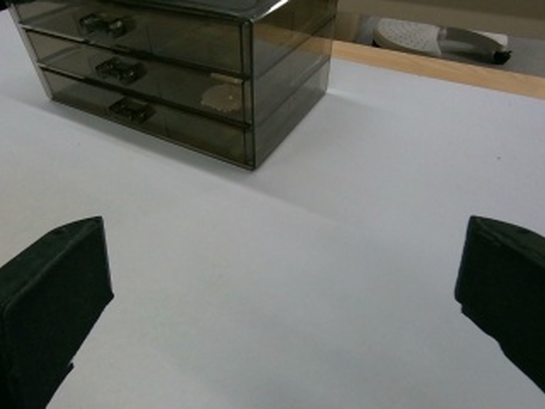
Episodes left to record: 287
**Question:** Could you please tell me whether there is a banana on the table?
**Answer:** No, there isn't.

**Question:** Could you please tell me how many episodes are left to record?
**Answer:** 287 episodes

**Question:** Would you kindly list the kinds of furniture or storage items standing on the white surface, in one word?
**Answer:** Drawers

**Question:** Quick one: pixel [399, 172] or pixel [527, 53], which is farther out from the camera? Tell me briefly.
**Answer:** Pixel [527, 53], by depth.

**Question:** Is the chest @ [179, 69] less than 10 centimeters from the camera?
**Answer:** no

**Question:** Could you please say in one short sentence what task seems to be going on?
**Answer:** The gripper may be getting ready to work with the small set of drawers, though no clear action is visible yet.

